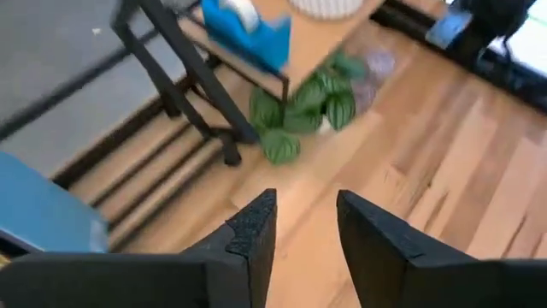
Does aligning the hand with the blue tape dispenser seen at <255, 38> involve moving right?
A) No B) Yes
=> A
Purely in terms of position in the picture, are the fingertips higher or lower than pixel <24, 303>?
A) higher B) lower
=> A
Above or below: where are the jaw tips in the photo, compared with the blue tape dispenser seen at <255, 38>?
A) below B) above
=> A
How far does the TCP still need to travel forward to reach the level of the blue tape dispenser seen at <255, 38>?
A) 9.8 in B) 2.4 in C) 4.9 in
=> A
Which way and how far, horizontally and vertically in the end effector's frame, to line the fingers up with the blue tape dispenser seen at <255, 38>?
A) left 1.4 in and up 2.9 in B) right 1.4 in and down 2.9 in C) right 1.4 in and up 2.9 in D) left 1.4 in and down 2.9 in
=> A
